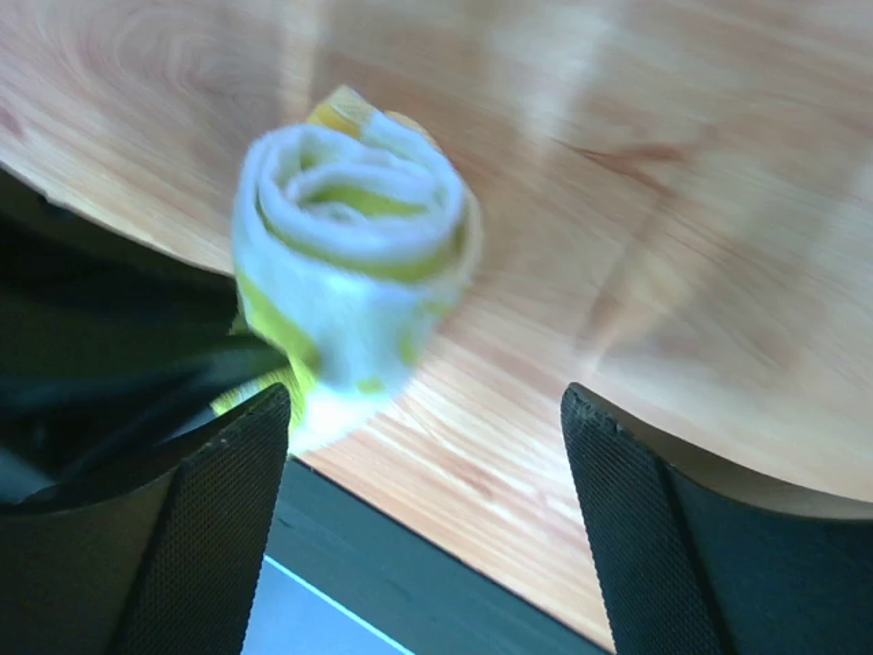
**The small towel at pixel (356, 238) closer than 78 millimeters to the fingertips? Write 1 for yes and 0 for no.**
1

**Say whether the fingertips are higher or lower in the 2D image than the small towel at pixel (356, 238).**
lower

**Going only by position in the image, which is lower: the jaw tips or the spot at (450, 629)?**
the spot at (450, 629)

